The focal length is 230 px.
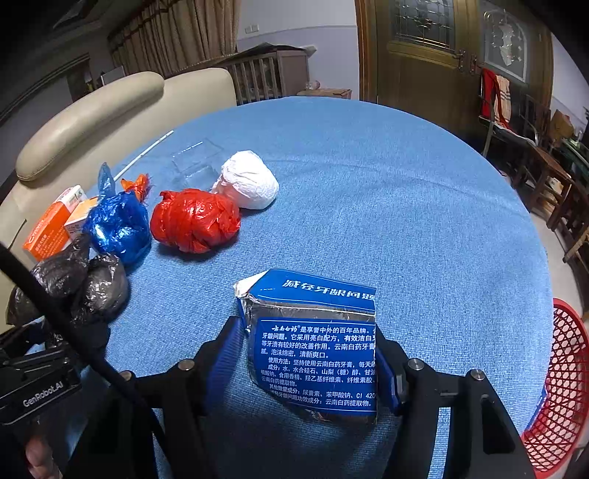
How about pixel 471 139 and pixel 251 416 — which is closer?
pixel 251 416

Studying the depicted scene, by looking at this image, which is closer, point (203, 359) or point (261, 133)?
point (203, 359)

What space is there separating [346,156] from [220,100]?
0.78 meters

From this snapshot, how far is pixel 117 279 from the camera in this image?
0.13 metres

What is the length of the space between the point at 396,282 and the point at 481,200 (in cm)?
17.5

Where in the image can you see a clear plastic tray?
(197, 162)

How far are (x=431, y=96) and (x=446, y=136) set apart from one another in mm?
2196

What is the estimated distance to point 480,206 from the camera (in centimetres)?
18.4

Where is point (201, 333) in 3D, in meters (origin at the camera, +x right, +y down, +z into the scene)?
(-0.063, 0.048, 0.132)

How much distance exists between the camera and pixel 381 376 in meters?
0.08

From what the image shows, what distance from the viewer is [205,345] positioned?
0.288ft

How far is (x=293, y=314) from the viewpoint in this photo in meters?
0.11

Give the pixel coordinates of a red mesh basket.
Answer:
(563, 387)

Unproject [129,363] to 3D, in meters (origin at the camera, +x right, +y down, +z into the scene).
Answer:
(-0.122, 0.076, 0.117)

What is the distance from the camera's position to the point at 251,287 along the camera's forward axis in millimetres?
124

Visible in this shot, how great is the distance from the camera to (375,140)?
0.960 ft

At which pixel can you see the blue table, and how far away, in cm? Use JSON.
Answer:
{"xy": [405, 221], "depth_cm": 17.7}

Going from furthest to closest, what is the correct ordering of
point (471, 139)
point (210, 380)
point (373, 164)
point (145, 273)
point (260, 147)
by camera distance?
point (471, 139) > point (260, 147) > point (373, 164) > point (145, 273) > point (210, 380)

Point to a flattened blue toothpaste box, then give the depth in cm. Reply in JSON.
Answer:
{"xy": [317, 350], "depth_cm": 9.6}

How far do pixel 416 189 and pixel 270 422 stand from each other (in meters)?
0.24

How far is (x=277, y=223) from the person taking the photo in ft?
0.62
